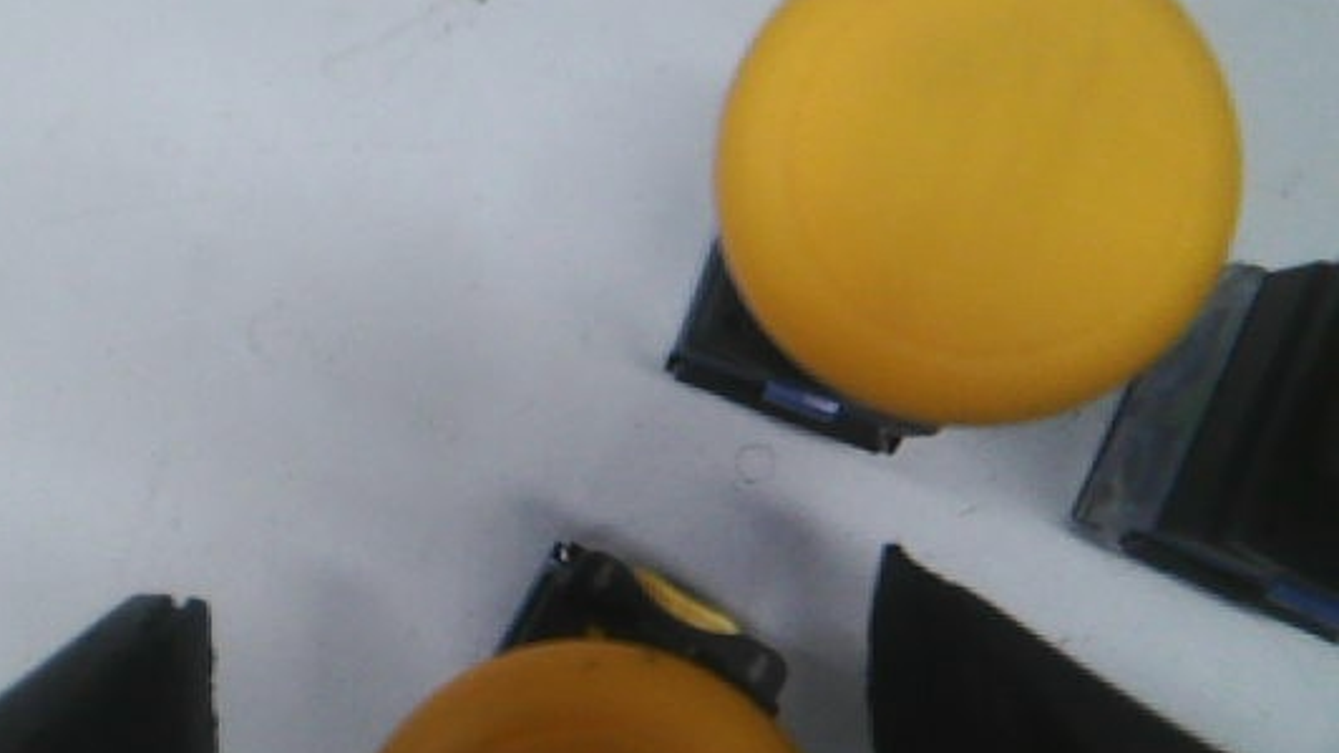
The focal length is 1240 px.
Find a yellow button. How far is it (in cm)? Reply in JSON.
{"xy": [977, 144], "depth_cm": 9.2}
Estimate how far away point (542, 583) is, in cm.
14.7
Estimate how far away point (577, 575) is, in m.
0.143
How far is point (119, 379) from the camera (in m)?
0.172
